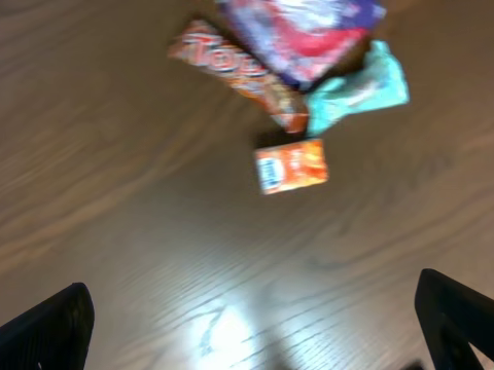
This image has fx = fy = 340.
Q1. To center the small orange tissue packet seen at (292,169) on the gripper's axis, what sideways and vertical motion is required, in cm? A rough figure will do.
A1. right: 5, then down: 7

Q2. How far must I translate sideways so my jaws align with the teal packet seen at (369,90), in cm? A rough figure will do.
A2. right: 13

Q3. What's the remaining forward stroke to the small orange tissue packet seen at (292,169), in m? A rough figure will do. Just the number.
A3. 0.28

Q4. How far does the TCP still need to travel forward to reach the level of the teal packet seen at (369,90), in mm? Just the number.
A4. 301

